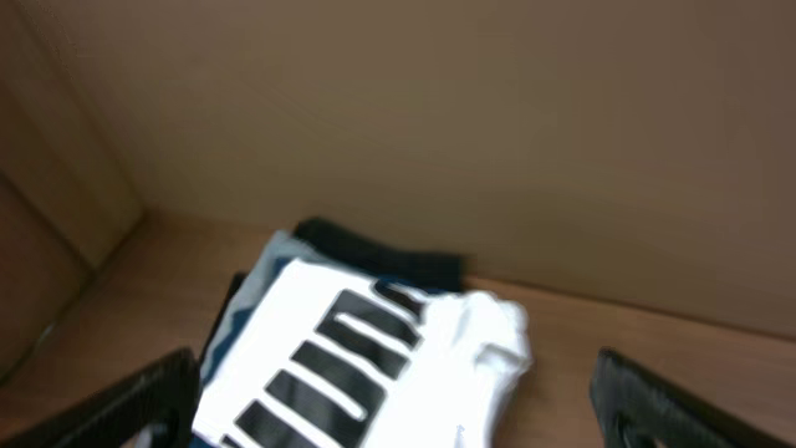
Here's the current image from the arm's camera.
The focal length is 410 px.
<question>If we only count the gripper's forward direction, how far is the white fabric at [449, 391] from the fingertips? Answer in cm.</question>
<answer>around 14.5 cm</answer>
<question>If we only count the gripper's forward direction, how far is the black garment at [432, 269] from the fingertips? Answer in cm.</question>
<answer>around 33.6 cm</answer>
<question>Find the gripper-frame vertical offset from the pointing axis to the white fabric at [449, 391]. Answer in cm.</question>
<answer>down: 17.2 cm</answer>
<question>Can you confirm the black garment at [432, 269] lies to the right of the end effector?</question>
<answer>yes</answer>
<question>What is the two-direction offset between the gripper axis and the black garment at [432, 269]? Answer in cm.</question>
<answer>right: 3.9 cm and down: 18.6 cm</answer>
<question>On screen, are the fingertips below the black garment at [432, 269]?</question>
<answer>yes</answer>
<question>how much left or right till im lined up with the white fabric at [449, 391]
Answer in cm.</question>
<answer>right: 3.9 cm</answer>
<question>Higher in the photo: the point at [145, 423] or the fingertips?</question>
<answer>the fingertips</answer>
